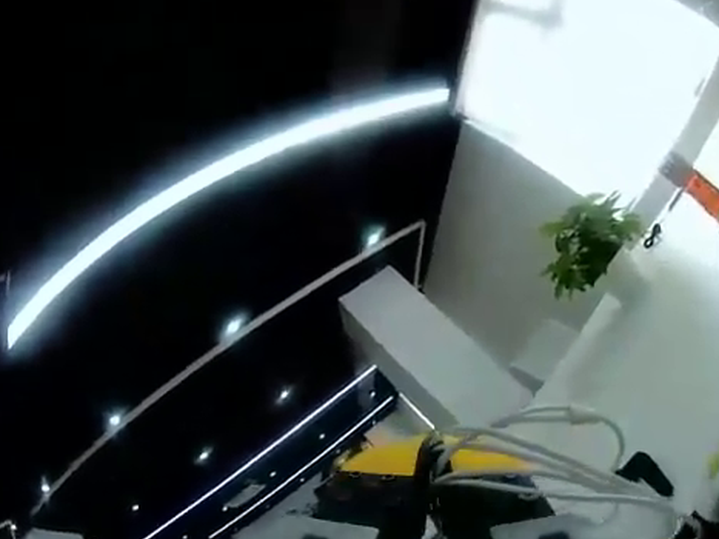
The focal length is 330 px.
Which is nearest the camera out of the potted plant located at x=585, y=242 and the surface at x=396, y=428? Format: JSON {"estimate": "potted plant located at x=585, y=242"}
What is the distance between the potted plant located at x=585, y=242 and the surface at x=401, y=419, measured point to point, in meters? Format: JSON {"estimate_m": 5.25}
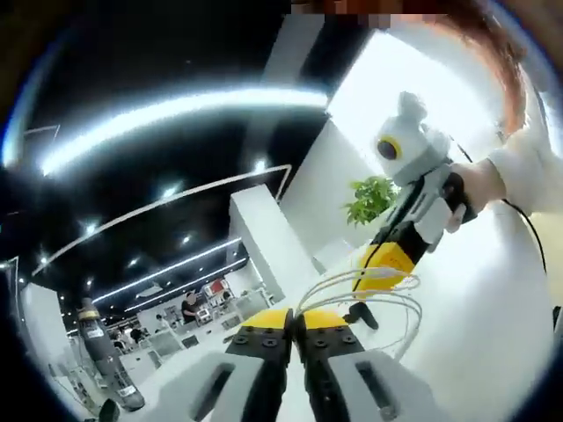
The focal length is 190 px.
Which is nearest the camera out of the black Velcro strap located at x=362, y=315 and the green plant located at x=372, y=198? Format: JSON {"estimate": "black Velcro strap"}
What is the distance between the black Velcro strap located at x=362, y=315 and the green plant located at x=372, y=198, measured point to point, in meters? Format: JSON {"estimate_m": 0.75}
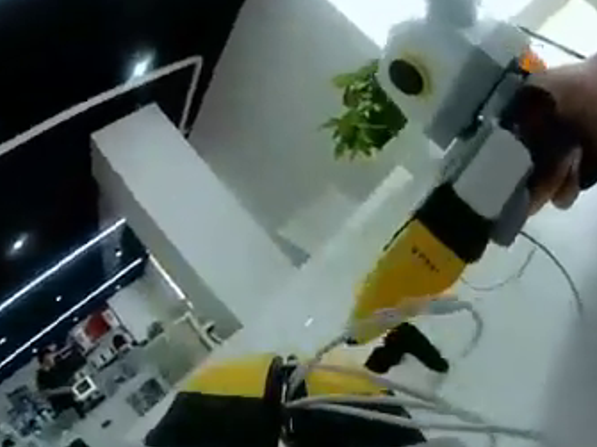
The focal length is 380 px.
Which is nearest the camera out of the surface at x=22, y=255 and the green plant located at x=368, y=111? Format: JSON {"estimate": "green plant located at x=368, y=111"}
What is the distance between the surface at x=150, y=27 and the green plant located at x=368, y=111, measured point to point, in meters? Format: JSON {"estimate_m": 2.19}
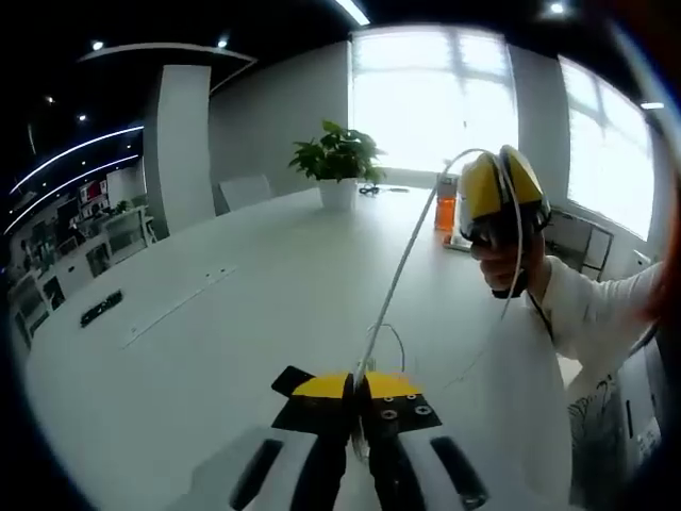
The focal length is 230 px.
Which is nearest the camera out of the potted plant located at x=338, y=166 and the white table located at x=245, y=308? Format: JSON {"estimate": "white table"}
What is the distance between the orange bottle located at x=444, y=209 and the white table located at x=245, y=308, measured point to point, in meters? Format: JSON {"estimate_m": 0.56}
